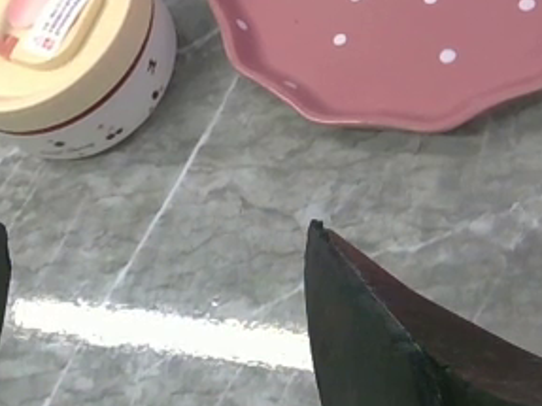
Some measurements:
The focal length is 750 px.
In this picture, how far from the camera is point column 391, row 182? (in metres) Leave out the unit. 0.338
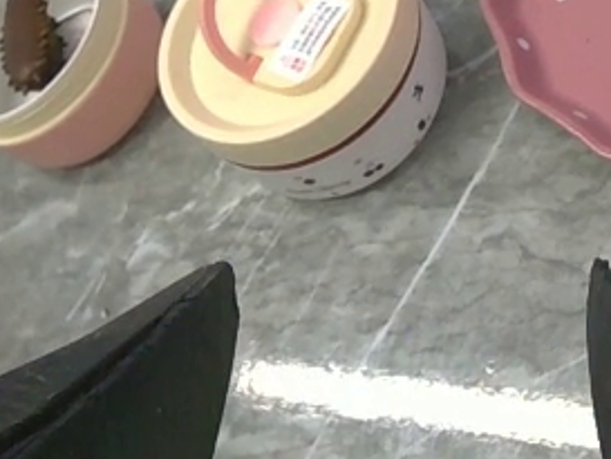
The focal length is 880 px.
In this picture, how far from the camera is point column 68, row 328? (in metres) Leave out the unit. 0.459
